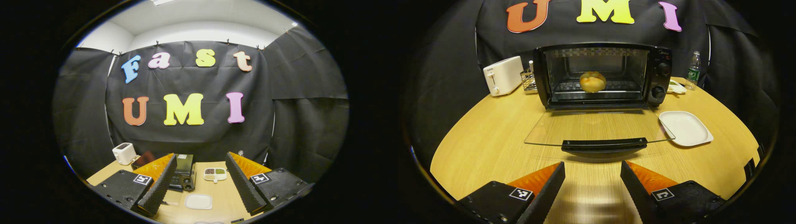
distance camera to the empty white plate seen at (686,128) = 10.1 in
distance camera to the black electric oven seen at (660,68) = 9.7 in
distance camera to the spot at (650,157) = 8.0 in
